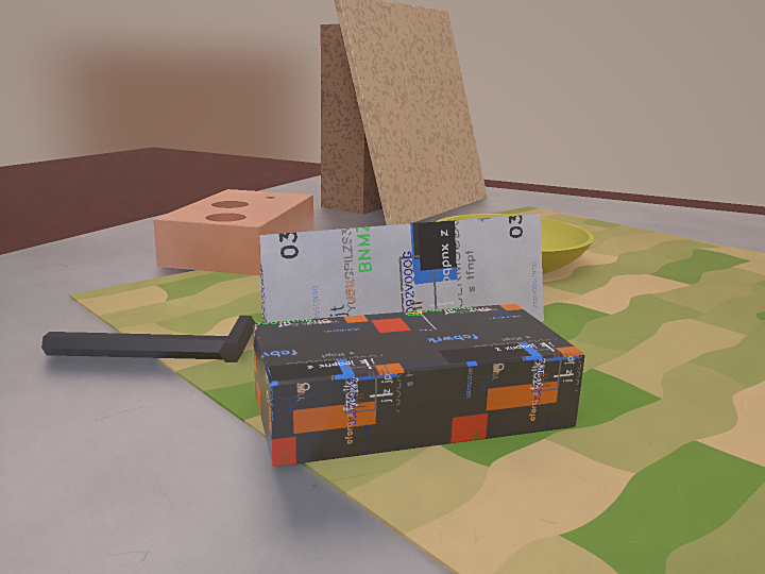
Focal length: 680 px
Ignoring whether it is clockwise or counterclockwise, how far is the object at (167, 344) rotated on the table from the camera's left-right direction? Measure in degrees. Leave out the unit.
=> 0
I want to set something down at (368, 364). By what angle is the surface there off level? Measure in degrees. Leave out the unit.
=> 0
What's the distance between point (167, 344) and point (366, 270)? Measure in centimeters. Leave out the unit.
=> 8.6
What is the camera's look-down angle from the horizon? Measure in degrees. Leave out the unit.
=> 18
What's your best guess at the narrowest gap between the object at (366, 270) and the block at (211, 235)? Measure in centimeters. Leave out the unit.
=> 10.6
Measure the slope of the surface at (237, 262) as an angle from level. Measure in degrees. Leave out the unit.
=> 90
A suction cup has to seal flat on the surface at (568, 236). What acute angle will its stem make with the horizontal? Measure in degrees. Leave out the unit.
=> 35
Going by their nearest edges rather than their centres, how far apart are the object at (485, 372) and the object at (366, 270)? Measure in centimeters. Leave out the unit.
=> 2.6
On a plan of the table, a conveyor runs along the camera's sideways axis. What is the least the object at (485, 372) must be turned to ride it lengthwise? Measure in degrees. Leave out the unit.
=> 16
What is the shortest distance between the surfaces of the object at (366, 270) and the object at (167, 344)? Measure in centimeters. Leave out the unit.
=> 0.6
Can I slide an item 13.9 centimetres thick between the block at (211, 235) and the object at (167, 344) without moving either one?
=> No
